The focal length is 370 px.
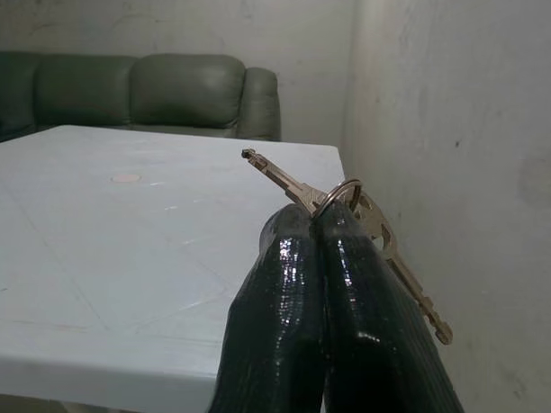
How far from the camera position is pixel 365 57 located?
1195mm

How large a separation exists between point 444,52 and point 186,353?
537mm

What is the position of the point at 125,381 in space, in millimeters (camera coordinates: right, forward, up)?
(-96, 237, -112)

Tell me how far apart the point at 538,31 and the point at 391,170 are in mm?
487

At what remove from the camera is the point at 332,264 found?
70 millimetres

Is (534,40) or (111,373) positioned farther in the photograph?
(534,40)

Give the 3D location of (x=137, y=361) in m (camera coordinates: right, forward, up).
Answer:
(-0.092, 0.248, -0.103)

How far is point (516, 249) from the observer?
333 millimetres

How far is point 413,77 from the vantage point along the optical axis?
68.7cm

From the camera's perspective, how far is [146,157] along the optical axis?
2.583 feet

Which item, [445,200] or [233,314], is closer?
[233,314]

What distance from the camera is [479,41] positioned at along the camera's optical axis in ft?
1.419

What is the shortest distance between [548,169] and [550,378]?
0.165 meters

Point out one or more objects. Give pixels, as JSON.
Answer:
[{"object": "ring", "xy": [352, 204]}]

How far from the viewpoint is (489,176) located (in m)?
0.388

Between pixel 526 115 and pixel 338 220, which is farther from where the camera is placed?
pixel 526 115

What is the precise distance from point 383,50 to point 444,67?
460 millimetres

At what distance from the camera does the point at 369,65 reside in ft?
3.710
